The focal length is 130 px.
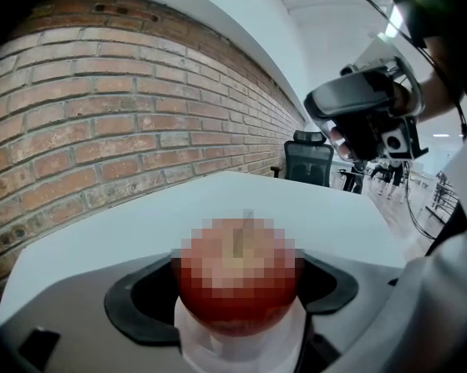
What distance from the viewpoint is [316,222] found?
20.1 cm

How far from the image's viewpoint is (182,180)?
441 millimetres

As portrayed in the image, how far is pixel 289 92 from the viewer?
106.4 centimetres

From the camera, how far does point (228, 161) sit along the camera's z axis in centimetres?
63.3

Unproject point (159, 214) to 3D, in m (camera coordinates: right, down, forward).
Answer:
(-0.159, 0.059, 0.247)

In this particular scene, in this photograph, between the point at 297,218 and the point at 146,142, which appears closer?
the point at 297,218

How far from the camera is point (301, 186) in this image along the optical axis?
1.273 feet

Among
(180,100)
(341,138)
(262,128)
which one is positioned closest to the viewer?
(341,138)

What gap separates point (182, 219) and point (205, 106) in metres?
0.45

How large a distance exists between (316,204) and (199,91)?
54.6 centimetres

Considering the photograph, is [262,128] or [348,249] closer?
[348,249]

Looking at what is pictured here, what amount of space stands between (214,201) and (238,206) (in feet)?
0.21

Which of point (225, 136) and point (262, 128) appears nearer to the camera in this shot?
point (225, 136)

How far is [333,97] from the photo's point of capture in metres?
0.07

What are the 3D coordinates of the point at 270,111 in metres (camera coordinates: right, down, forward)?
(0.297, -0.626, 0.942)

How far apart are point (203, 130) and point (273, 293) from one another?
20.81 inches

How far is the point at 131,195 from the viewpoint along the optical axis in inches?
12.04

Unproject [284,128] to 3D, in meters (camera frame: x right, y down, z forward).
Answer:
(0.593, -0.687, 1.336)

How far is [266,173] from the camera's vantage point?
1.08 m

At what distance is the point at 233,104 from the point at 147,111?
43.4 cm

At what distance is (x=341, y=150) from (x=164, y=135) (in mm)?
439

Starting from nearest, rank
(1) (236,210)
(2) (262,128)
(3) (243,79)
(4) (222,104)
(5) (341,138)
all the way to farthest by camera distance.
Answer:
(5) (341,138) < (1) (236,210) < (4) (222,104) < (3) (243,79) < (2) (262,128)

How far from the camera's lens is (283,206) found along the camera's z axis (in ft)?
0.87
